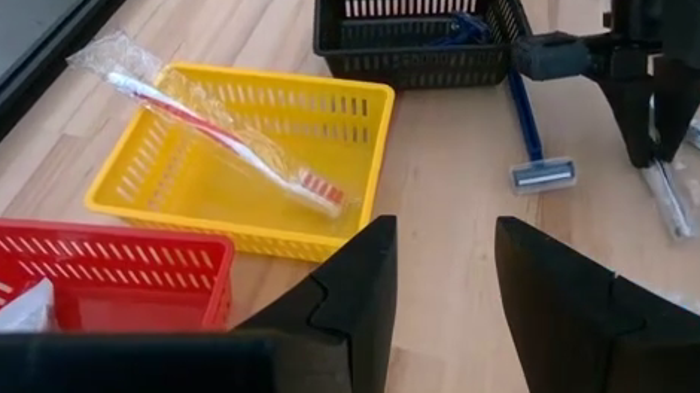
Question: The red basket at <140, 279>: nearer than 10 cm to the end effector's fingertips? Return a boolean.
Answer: false

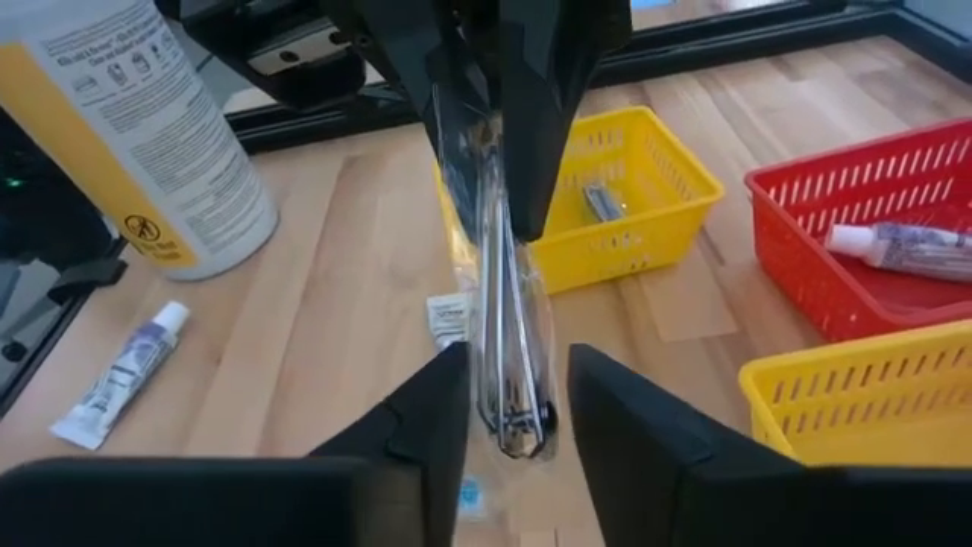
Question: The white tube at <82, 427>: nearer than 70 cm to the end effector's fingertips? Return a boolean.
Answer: true

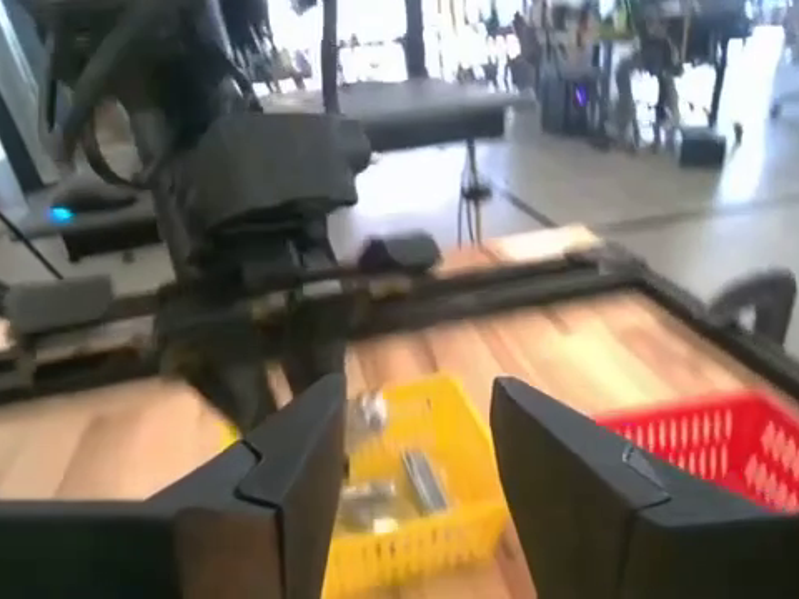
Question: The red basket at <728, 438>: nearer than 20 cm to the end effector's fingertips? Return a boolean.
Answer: false

